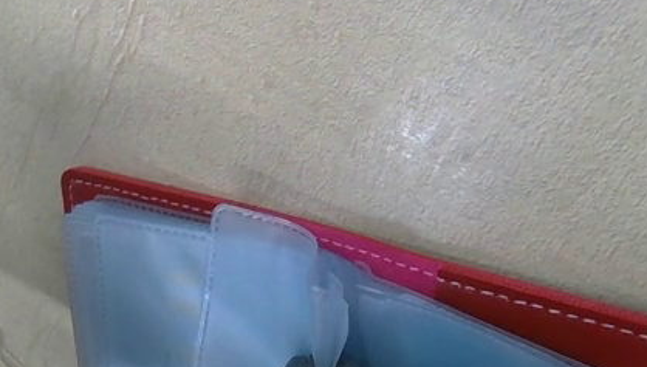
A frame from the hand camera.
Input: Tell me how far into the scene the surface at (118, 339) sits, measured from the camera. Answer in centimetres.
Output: 16.7 cm
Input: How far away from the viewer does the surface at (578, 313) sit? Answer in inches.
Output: 4.6 in
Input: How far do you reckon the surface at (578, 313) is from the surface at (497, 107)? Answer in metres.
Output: 0.039 m
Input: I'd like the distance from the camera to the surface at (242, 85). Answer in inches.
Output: 5.6 in
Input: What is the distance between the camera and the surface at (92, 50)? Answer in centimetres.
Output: 16.0 cm
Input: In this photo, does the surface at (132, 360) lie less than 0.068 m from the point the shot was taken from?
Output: No
